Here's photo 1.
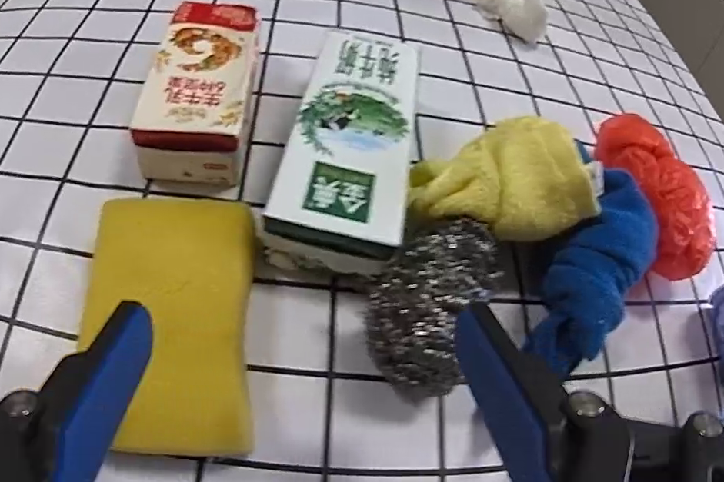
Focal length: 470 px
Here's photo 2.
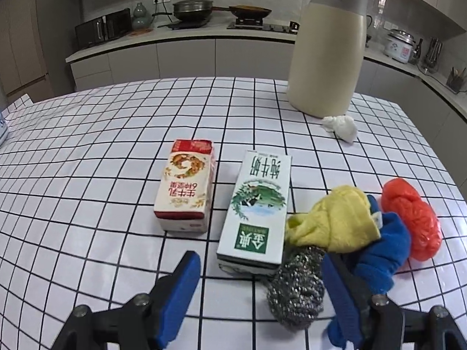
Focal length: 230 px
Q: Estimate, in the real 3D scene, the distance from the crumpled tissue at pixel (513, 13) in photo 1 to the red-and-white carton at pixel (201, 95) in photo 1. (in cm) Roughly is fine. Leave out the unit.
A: 26
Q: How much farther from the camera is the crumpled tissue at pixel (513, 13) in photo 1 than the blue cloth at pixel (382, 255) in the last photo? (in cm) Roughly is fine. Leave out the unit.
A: 16
